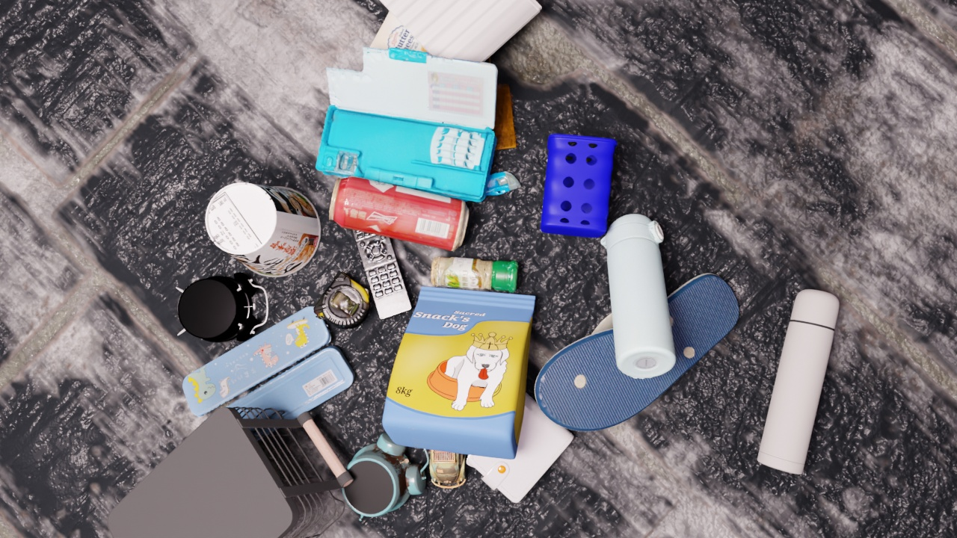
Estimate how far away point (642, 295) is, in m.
0.784
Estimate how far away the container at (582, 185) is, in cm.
86.6
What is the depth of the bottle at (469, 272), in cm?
88.6
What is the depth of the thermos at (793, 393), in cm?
84.9
